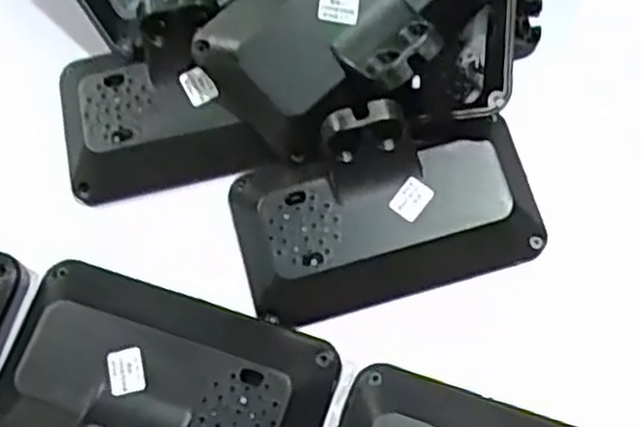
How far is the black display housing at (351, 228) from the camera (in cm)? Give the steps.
Edge pixels: (241, 256), (524, 174)
True size ≈ 15.2 cm
Apparent size = √((524 - 241)² + (256 - 174)²) = 295 px
Focal length ≈ 770 px
Depth = focal length · true size / apparent size = 770 · 15.2 / 295 = 39.7 cm
